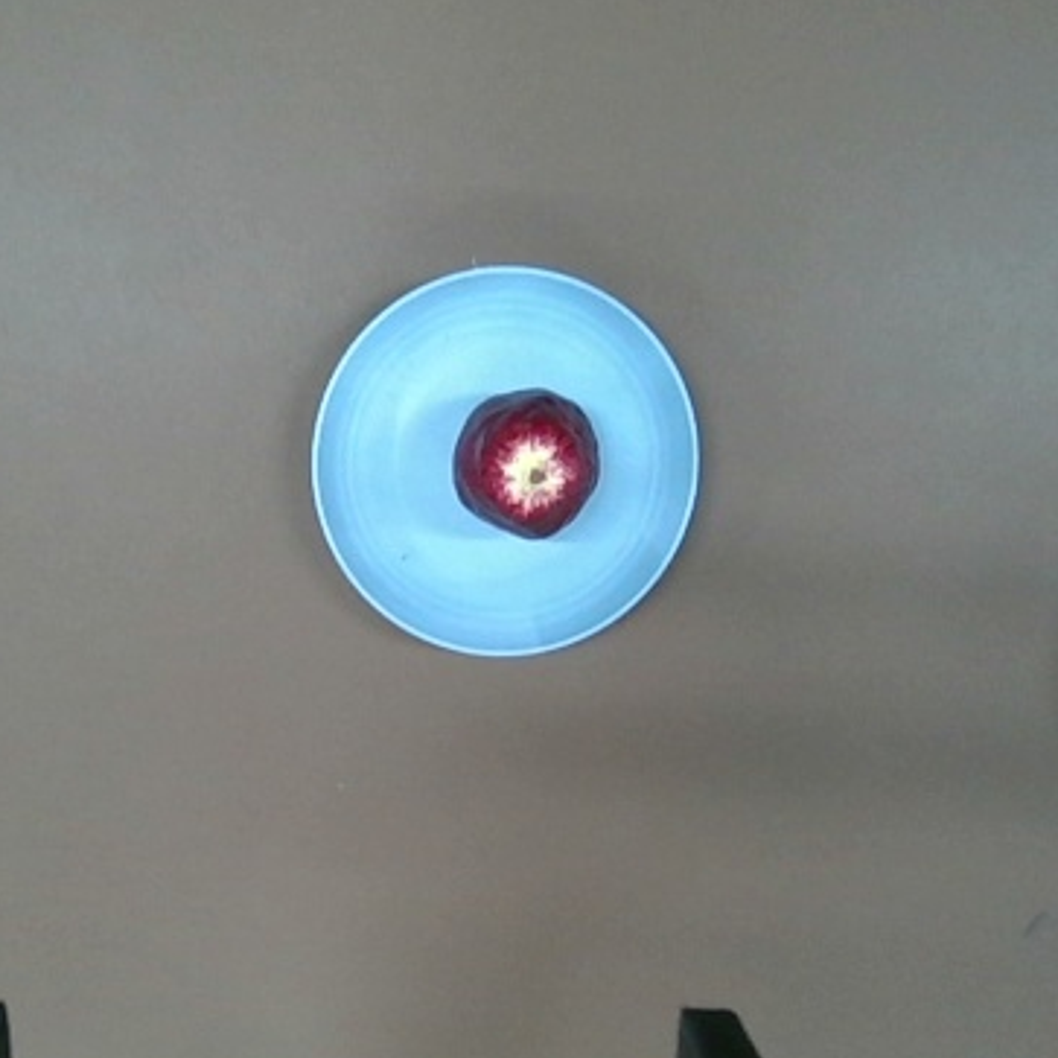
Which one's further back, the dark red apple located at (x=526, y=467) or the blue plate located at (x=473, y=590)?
the blue plate
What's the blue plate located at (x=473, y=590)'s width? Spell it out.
one hundred ninety-nine millimetres
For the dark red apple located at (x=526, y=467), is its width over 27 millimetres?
yep
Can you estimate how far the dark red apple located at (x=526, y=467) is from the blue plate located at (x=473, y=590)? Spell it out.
one hundred five millimetres
